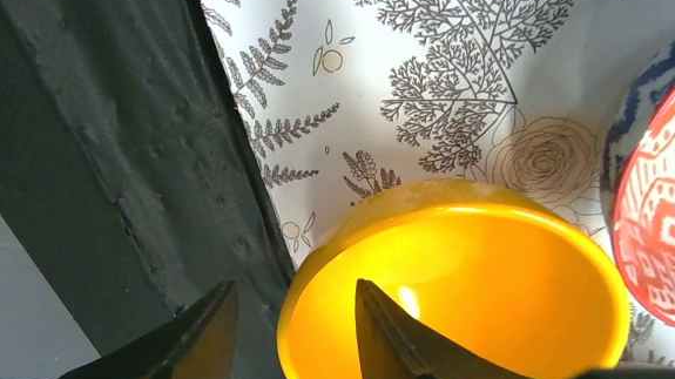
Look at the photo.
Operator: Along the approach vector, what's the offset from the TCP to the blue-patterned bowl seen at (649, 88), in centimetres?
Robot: approx. 2.3 centimetres
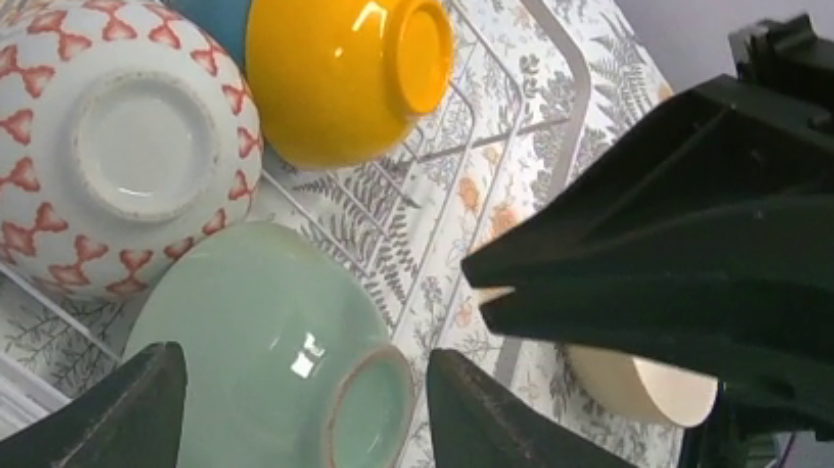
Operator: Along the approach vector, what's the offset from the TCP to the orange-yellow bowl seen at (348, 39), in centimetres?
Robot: approx. 20.7 centimetres
